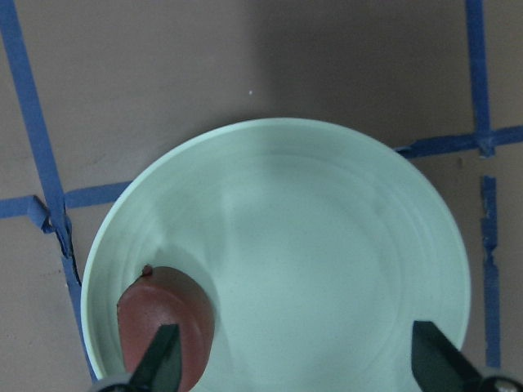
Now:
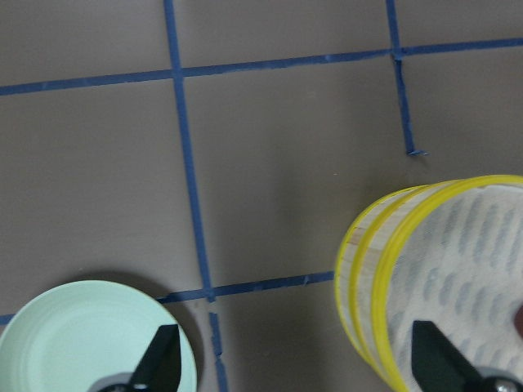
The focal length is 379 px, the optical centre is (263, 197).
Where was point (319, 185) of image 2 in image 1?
out of view
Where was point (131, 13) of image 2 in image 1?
out of view
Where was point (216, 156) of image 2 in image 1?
out of view
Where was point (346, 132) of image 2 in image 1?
out of view
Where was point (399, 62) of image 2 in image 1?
out of view
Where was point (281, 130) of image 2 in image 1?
out of view
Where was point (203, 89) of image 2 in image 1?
out of view
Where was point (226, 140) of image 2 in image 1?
out of view
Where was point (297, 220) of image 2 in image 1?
out of view
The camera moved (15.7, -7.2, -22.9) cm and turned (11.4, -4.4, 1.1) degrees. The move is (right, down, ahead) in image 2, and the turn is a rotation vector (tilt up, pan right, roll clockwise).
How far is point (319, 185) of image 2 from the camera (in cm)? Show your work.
Match in image 1: out of view, so can't triangulate
Depth by eye ≈ 44.7 cm
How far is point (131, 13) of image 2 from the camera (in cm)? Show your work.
Match in image 1: out of view, so can't triangulate
Depth by eye ≈ 43.9 cm
